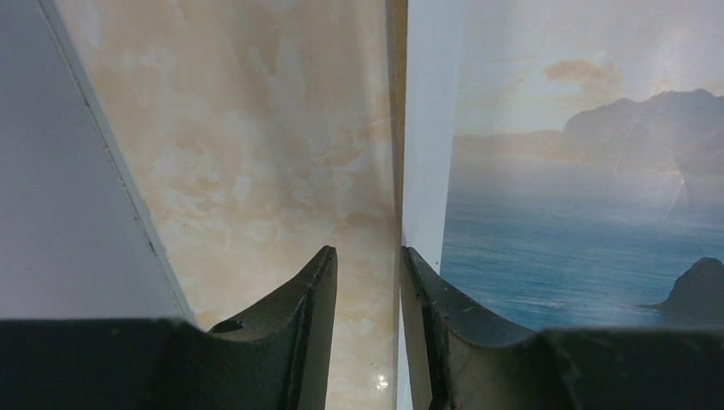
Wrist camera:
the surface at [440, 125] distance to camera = 5.2 inches.
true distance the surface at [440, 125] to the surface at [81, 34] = 5.7 inches.
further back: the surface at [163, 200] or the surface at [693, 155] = The surface at [163, 200].
